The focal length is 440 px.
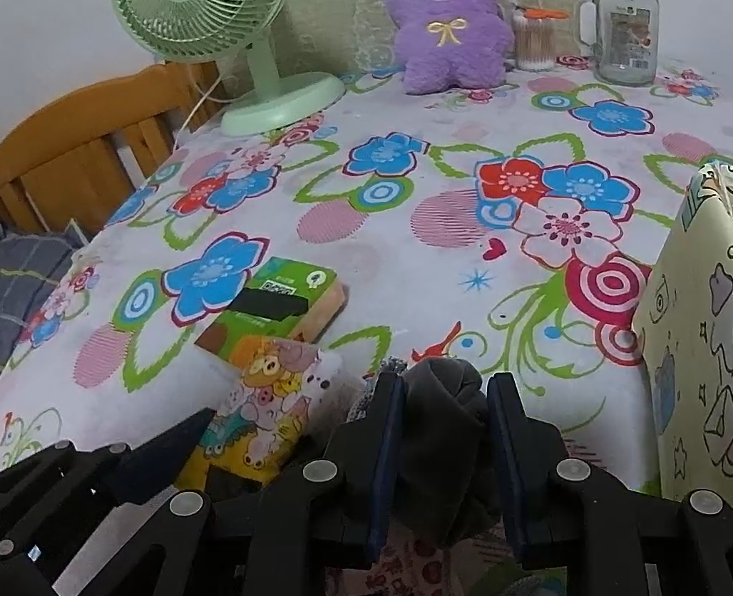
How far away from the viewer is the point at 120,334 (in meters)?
0.287

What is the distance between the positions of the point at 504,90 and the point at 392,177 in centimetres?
20.8

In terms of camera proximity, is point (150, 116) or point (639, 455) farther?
point (150, 116)

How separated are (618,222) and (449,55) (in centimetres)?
29.7

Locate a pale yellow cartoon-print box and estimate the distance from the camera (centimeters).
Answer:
(731, 331), 8.0 centimeters

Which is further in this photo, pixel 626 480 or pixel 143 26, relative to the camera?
pixel 143 26

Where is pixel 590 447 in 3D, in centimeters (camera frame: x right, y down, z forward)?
(8.8, 6.2, 15.4)

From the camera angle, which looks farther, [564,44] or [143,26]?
[564,44]

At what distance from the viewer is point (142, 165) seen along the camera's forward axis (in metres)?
0.755

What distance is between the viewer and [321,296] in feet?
0.742

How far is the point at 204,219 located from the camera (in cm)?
36.8

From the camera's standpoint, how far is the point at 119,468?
0.127 meters

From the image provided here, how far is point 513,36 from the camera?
433mm

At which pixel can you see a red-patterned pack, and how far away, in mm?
(410, 572), 135 mm

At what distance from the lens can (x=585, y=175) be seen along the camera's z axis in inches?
11.21

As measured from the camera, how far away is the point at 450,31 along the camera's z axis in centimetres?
41.5

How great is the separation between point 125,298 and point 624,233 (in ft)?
1.192

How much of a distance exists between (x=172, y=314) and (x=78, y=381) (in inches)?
3.57

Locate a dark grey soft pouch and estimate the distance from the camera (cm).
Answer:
(443, 428), 11.6 cm

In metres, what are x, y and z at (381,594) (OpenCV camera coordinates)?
(0.001, 0.106, 0.132)
